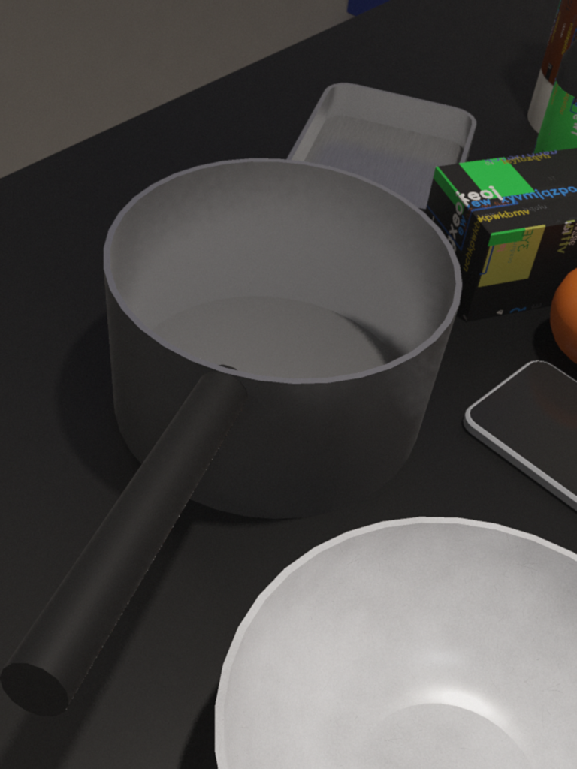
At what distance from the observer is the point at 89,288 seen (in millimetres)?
600

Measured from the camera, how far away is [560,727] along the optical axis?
41.9 centimetres

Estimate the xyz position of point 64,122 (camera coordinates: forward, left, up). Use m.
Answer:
(2.295, 0.505, 0.591)

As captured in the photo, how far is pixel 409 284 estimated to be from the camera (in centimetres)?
54.5

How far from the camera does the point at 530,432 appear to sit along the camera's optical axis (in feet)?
1.767

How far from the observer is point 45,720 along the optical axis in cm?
41.0

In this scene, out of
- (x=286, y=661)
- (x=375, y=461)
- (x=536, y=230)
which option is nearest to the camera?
(x=286, y=661)

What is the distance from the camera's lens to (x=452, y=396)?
56.5 centimetres

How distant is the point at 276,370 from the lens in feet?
1.837

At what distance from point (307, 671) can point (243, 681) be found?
0.040 meters

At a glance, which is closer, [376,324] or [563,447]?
[563,447]

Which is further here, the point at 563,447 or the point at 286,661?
the point at 563,447

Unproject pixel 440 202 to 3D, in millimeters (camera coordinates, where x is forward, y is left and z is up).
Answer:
(612, -91, 109)

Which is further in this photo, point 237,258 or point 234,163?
point 237,258

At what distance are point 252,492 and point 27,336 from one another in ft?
0.571

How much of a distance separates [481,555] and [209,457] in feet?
0.422

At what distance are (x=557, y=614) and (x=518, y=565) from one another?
0.086ft

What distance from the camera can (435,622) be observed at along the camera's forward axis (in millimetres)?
439

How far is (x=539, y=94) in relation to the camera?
30.20 inches

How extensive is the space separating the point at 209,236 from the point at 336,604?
23.1 centimetres

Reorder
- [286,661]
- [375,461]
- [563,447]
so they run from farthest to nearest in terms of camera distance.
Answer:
[563,447], [375,461], [286,661]

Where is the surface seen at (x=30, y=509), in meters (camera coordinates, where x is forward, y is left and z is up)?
(0.483, 0.122, -0.059)

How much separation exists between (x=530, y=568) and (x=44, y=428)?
250 millimetres
